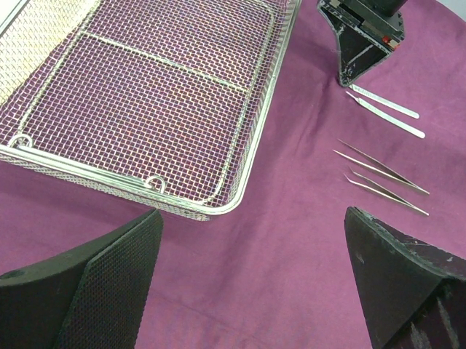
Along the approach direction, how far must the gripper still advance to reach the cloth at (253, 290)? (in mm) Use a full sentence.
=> Along the gripper's pointing direction, the cloth at (253, 290) lies ahead of the fingertips by 32 millimeters.
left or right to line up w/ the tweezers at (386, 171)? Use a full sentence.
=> Compared with the jaws, the tweezers at (386, 171) is off to the right.
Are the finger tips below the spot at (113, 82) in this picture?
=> Yes.
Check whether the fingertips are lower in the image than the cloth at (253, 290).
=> No.
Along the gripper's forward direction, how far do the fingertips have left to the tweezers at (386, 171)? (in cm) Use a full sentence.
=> The forward offset of the tweezers at (386, 171) from the gripper's fingertips along the gripper's pointing direction is 17.6 centimeters.
